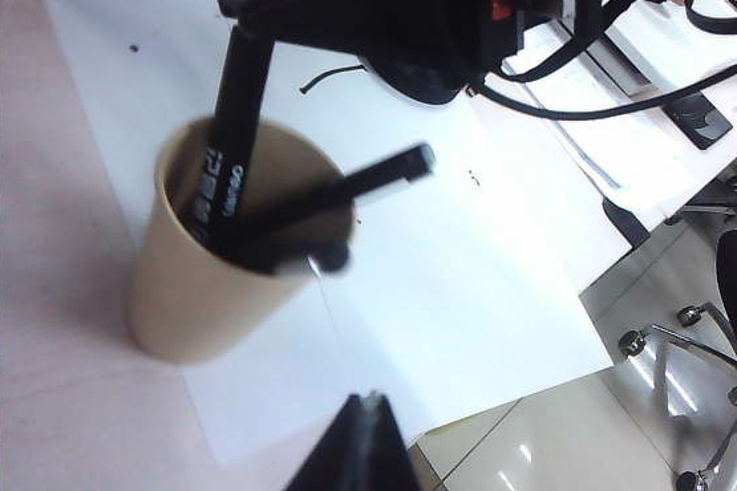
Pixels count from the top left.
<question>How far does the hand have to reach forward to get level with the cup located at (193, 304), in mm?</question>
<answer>103 mm</answer>
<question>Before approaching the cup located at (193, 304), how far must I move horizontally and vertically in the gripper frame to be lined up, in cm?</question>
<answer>7.7 cm left, 6.8 cm down</answer>
